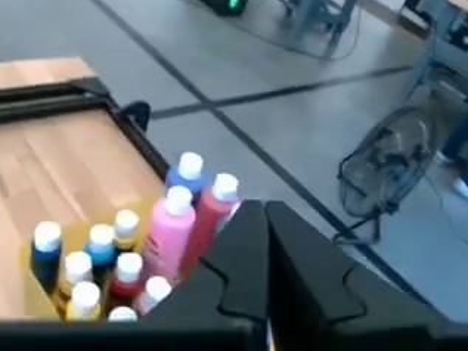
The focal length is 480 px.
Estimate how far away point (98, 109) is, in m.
0.902
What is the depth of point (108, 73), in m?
2.620
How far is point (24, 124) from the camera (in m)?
0.812
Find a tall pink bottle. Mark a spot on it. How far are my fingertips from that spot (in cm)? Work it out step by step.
Where the fingertips would meet: pixel (268, 222), depth ≈ 10.9 cm
Tall pink bottle: pixel (173, 213), depth ≈ 53.7 cm
Forward = object depth − fingertip depth = 53.7 − 10.9 = 42.8 cm
Right of the fingertips ≈ -6.5 cm
Down from the fingertips ≈ 6.2 cm
Straight-line distance = √(forward² + right² + down²) = √(42.8² + (-6.5)² + 6.2²) = 43.7 cm
